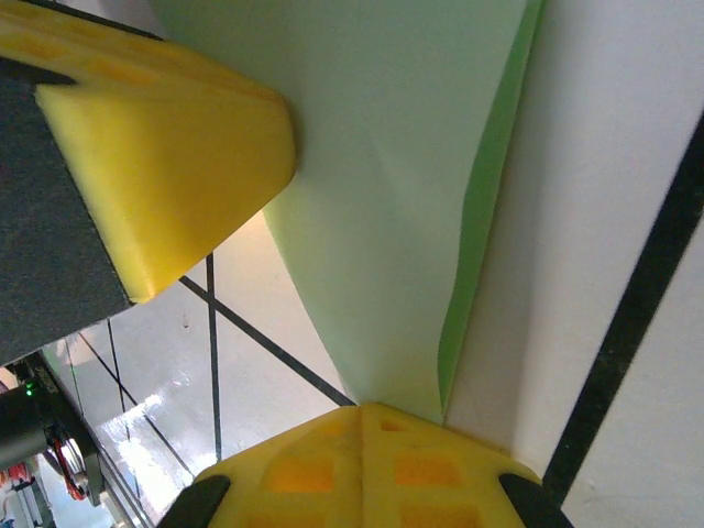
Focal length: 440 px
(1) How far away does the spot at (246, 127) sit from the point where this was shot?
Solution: 74 mm, roughly.
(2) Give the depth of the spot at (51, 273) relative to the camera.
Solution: About 67 mm.
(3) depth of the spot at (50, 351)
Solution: I'd say 360 mm.
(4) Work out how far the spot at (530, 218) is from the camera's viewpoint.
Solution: Approximately 59 mm.
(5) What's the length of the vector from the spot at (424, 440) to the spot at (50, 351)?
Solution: Roughly 392 mm in a straight line.
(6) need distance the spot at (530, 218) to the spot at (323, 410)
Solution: Around 69 mm.
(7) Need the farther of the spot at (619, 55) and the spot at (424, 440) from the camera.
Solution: The more distant is the spot at (424, 440).
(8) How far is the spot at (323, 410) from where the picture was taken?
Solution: That's 105 mm.
